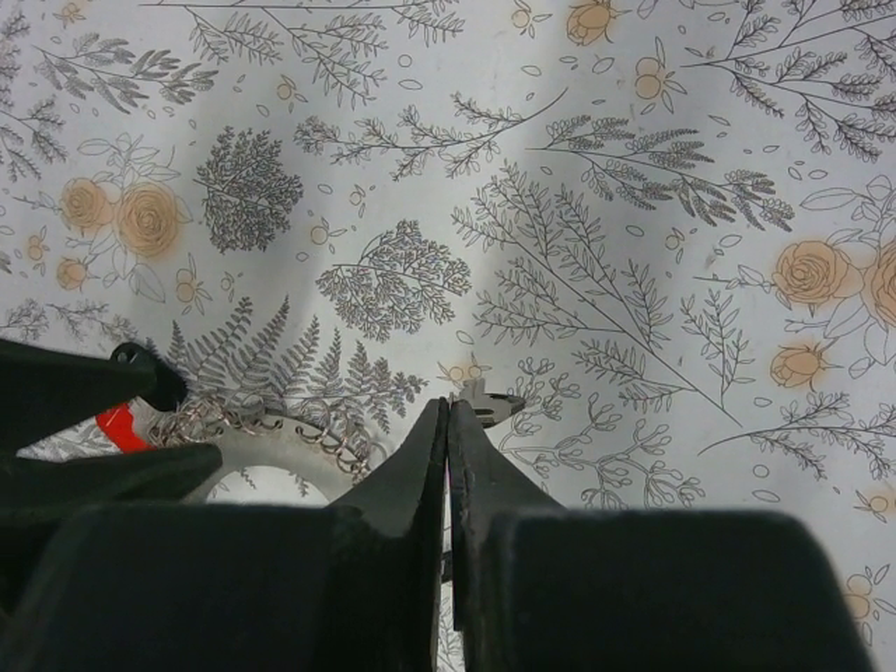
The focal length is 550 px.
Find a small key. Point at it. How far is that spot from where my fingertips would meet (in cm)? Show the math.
Where the fingertips would meet: at (450, 411), depth ≈ 14.9 cm
Small key: at (489, 403), depth ≈ 25.6 cm
Ahead = object depth − fingertip depth = 25.6 − 14.9 = 10.7 cm
Right of the fingertips ≈ 1.8 cm
Down from the fingertips ≈ 1.0 cm
Straight-line distance = √(ahead² + right² + down²) = √(10.7² + 1.8² + 1.0²) = 10.9 cm
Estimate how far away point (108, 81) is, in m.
0.29
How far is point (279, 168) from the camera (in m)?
0.27
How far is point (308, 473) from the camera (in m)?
0.28
